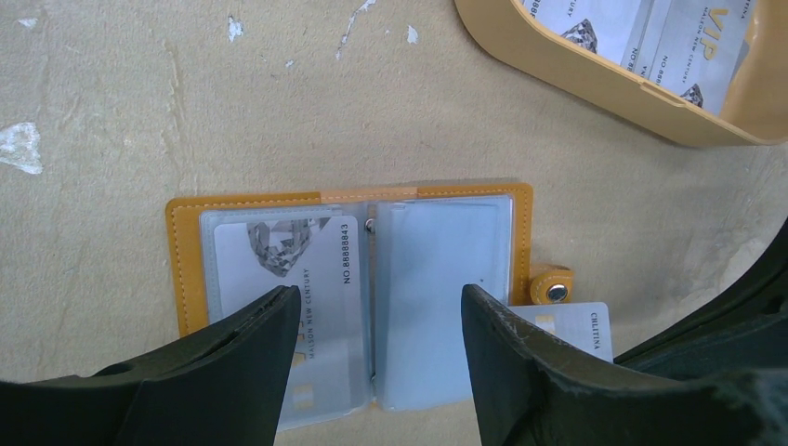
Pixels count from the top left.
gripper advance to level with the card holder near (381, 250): 1.0 inches
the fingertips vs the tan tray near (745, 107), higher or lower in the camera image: lower
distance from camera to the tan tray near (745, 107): 8.4 inches
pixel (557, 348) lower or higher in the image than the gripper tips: lower
